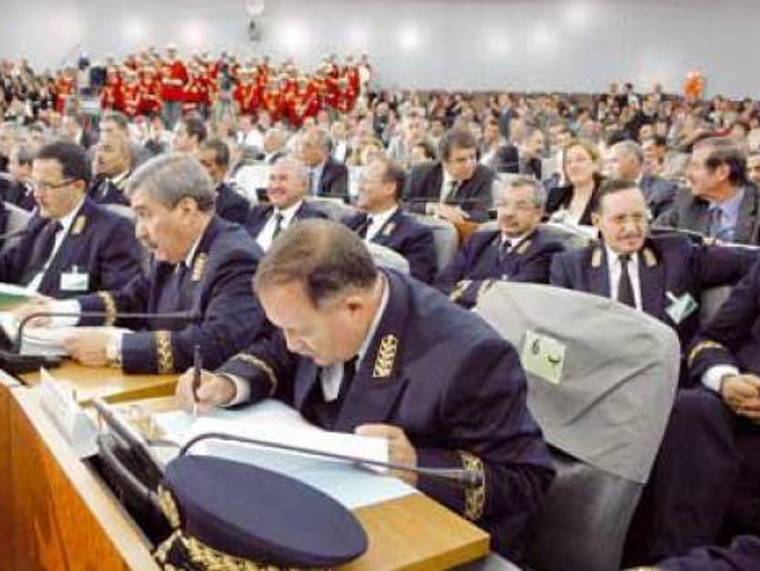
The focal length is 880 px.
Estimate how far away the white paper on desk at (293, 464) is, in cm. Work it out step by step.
Endpoints: (151, 419), (413, 489)
True size ≈ 40.1 cm
Size in pixels = √((413 - 151)² + (489 - 419)²) = 271 px
Depth = focal length · true size / size in pixels = 880 · 40.1 / 271 = 130.2 cm
